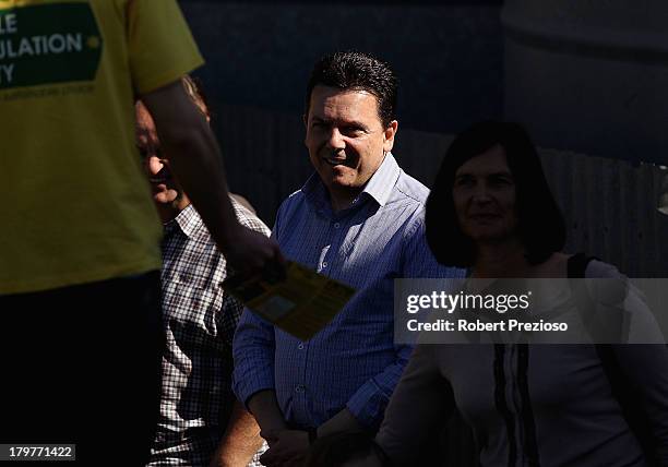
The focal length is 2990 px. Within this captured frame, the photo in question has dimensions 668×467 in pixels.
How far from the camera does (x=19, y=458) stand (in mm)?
5707

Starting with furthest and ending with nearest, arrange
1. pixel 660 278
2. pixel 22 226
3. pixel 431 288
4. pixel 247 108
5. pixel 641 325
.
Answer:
pixel 247 108, pixel 660 278, pixel 431 288, pixel 641 325, pixel 22 226

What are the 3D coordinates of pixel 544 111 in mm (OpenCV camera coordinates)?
(1310, -759, 18625)

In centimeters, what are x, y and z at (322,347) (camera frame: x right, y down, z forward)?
(-3, 34, 878)

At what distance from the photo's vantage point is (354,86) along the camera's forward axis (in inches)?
369

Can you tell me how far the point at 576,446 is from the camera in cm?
726

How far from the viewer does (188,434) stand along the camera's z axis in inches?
372

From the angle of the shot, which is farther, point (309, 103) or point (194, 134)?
point (309, 103)

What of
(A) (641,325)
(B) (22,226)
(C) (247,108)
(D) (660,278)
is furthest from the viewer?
(C) (247,108)

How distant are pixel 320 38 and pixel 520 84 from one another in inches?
271

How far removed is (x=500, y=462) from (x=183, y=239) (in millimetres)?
2382

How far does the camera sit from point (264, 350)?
9328 mm

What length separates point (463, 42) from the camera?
83.3 ft

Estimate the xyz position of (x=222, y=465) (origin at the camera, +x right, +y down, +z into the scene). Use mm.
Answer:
(-346, 718, 9250)

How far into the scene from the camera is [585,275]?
7352mm

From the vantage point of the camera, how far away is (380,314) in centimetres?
873

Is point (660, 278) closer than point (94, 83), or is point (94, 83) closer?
point (94, 83)

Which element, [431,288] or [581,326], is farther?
[431,288]

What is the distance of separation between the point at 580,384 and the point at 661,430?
0.76 feet

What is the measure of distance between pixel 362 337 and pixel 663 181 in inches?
181

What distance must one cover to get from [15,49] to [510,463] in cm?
232

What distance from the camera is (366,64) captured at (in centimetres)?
945

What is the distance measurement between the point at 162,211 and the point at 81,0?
4216 mm
